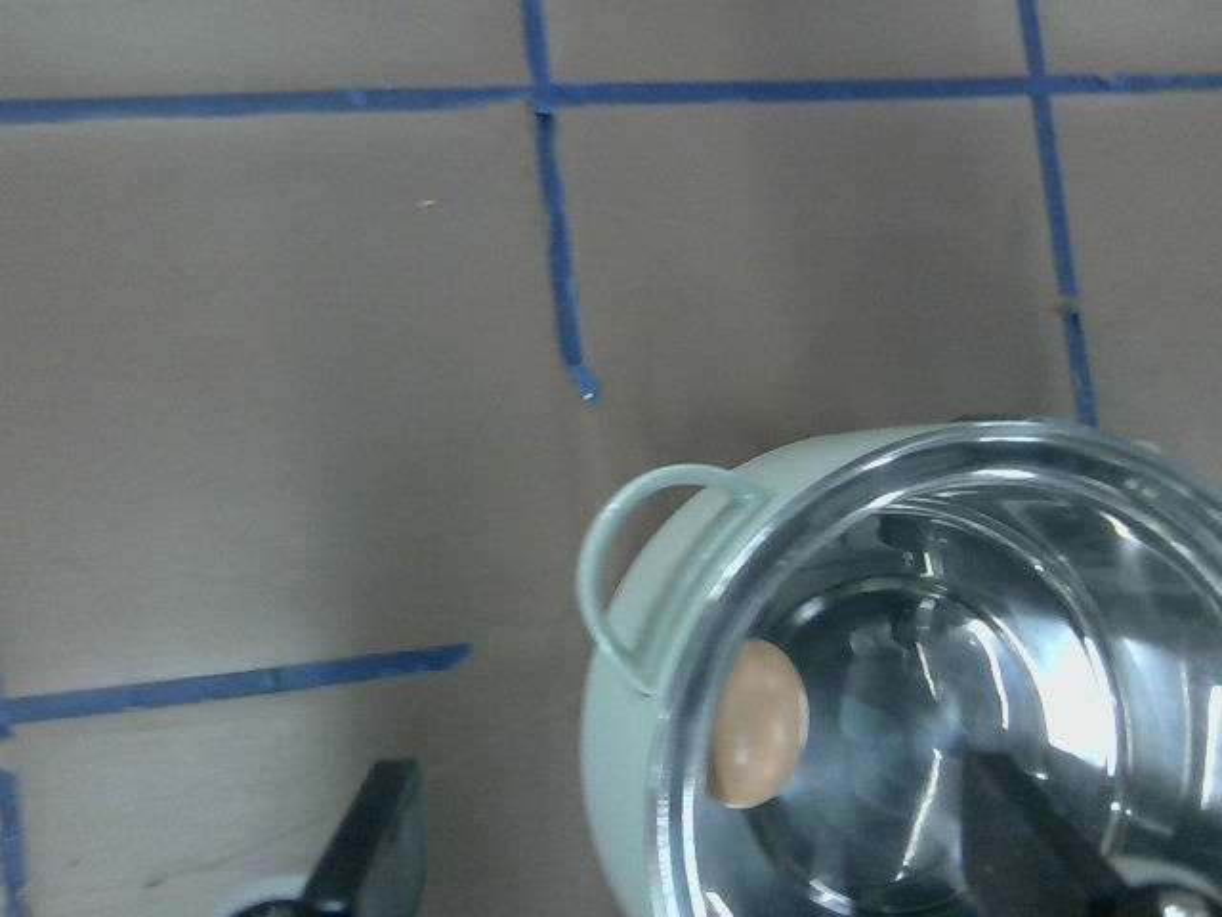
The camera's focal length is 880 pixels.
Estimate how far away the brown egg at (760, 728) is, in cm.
33.0
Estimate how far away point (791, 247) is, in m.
0.432
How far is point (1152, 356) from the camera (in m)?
0.453
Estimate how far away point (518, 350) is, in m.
0.406
